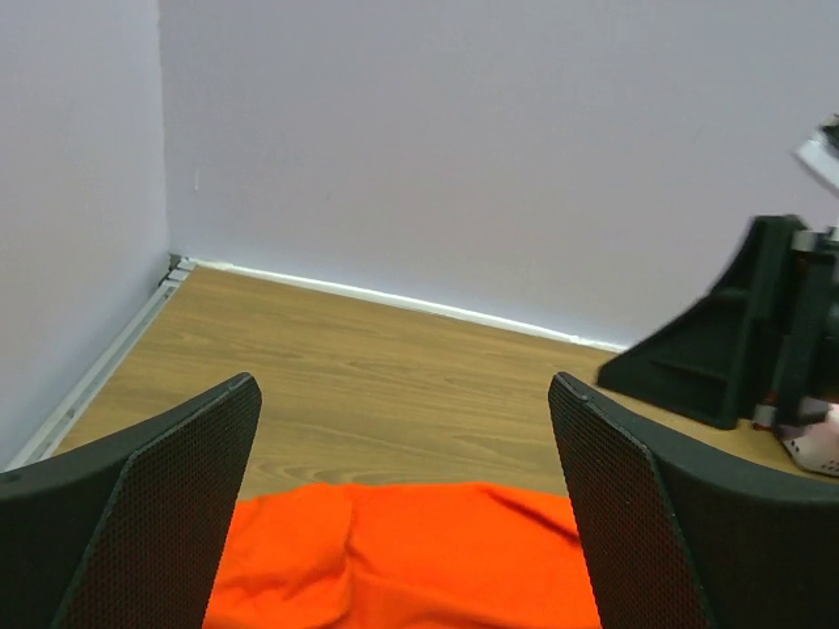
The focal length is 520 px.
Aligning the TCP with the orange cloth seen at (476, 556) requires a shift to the right.
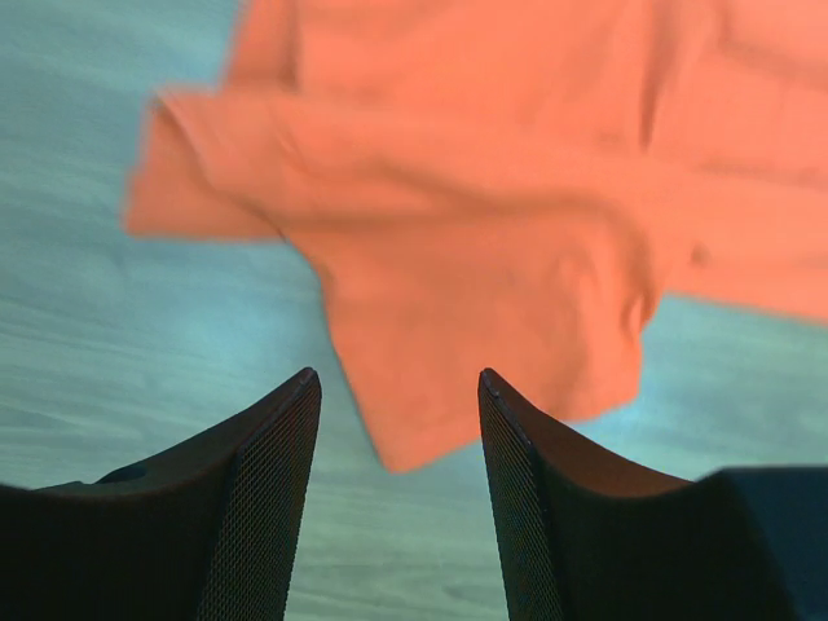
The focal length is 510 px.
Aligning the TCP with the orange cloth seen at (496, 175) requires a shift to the right.
